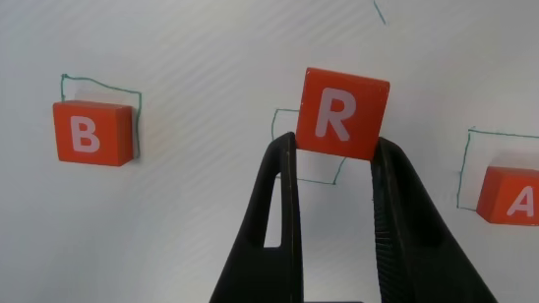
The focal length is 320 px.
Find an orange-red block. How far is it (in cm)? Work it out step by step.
Position in the image: (517, 189)
Edge pixels: (513, 224), (518, 169)
Apparent size = √((518 − 513)² + (224 − 169)²) = 55 px
Actual size ≈ 3.0 cm
Distance = focal length × actual size / apparent size = 320 × 3.0 / 55 = 17.5 cm
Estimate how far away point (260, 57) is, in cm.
15.9
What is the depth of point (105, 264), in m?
0.188
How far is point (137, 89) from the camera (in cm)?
16.1
